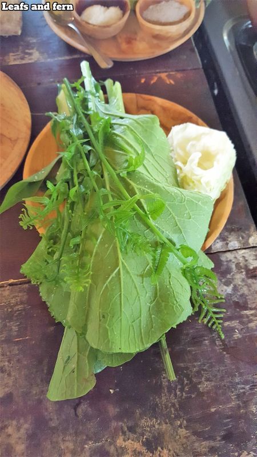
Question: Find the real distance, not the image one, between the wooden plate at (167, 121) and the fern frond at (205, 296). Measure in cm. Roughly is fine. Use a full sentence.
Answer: The vector from the wooden plate at (167, 121) to the fern frond at (205, 296) has a length of 27 centimetres.

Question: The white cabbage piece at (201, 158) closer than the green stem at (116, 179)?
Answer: No

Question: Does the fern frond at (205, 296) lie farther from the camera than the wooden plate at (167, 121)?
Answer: No

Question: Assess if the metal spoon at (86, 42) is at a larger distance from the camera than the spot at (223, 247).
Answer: Yes

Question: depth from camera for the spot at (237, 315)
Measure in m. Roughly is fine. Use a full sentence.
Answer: The camera is separated from the spot at (237, 315) by 0.52 metres.

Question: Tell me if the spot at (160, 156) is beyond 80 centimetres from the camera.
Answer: No

